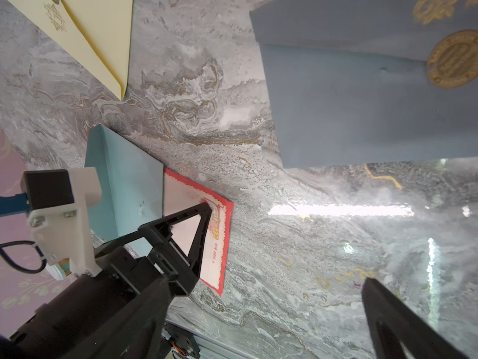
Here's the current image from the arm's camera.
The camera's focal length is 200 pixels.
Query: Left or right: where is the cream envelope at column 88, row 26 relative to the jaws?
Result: Left for the cream envelope at column 88, row 26.
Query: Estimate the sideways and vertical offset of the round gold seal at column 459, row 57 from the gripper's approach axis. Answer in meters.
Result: You'd move 0.102 m right and 0.093 m up.
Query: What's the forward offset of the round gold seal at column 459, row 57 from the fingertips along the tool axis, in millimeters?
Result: It's 59 mm.
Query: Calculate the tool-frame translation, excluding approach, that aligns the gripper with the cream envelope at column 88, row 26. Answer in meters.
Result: The gripper should go 0.185 m left and 0.124 m up.
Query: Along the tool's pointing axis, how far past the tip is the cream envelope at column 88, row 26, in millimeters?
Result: Close to 188 mm.
